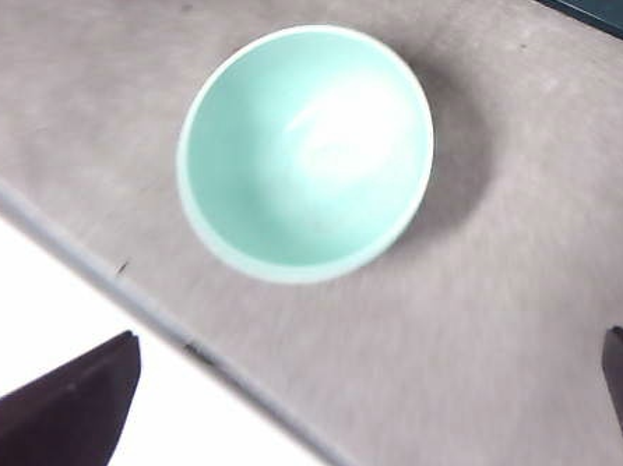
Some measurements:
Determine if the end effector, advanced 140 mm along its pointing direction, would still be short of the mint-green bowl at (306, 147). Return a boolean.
true
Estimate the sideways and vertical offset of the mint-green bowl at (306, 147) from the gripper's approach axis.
35 mm left / 23 mm down
